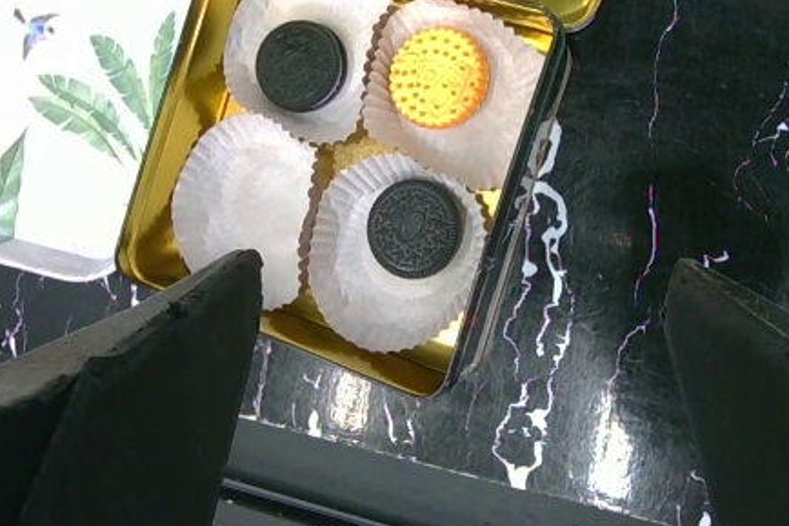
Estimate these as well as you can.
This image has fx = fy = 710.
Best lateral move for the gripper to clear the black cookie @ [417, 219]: right.
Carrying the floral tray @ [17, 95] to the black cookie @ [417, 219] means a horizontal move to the right in the frame.
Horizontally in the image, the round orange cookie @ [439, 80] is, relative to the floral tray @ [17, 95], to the right.
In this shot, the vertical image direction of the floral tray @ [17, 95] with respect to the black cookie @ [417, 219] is up.
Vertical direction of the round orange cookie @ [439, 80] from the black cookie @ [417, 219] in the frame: up
